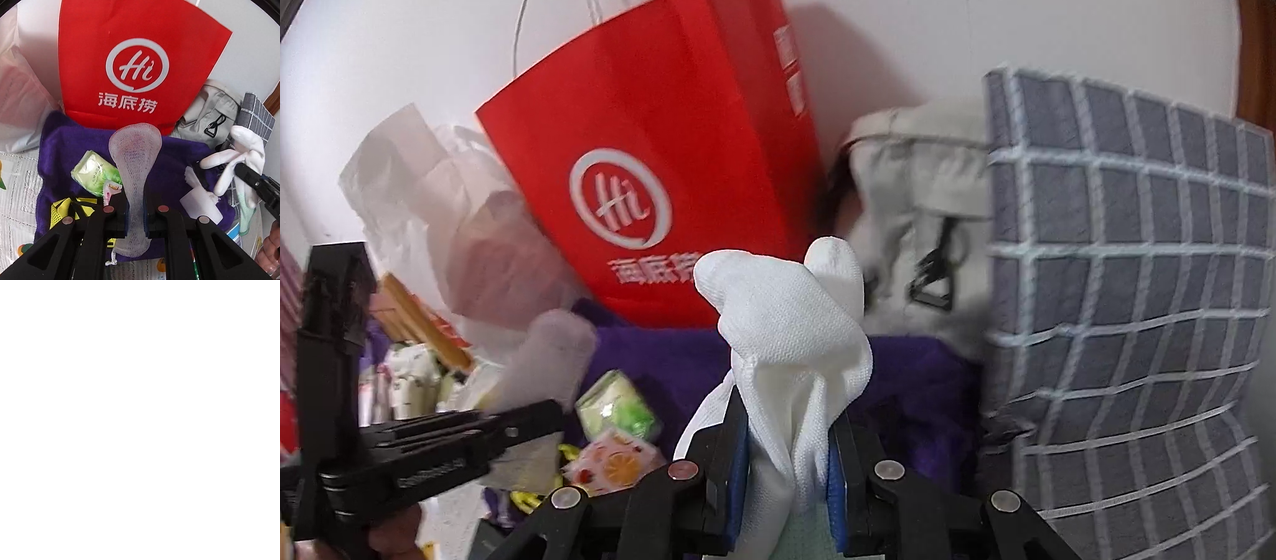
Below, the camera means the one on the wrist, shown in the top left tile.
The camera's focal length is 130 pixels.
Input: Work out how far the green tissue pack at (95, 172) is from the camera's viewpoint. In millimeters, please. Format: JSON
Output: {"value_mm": 190}
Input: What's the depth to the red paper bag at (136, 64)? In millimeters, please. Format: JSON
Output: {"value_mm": 157}
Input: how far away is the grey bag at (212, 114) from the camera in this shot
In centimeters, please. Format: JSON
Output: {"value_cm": 26.9}
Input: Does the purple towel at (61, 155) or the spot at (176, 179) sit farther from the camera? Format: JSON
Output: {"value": "spot at (176, 179)"}
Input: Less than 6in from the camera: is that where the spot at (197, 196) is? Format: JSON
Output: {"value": false}
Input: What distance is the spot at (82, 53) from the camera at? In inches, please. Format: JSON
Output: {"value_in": 5.2}
